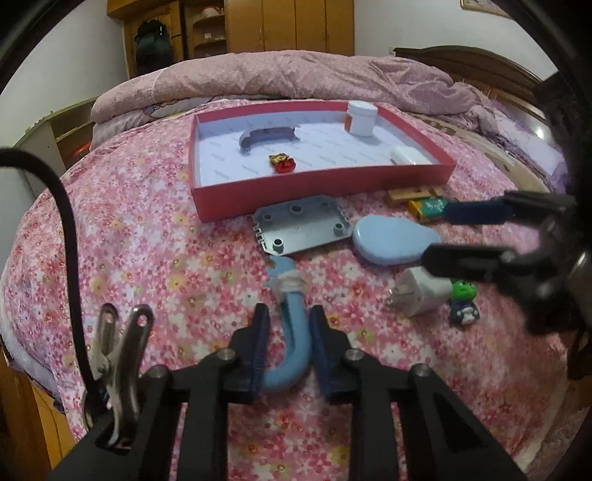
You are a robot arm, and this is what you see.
Operator: State how much farther from the camera the flower-print bed near (148, 229) is than the curved blue handle near (296, 333). Answer in centimetres. Digits only.
Robot: 5.3
Operator: Distance of the red tray near (318, 183) from the lens? Answer in centimetres. Digits only.
Robot: 16.5
Operator: The surface at (158, 248) and the surface at (411, 161): how much farther off is the second one? Answer in centimetres. Digits only.
Robot: 5.6
